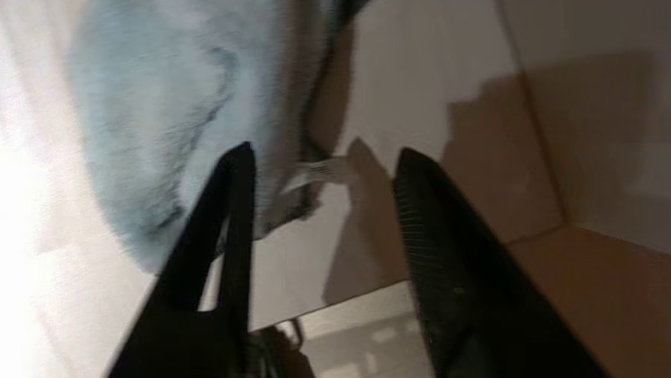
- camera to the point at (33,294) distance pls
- Looks like 230 millimetres.
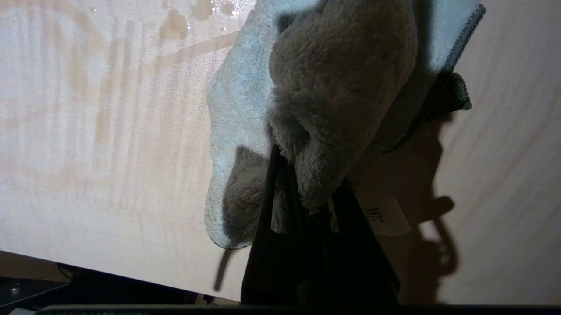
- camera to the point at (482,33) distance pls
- Looks like 156 millimetres.
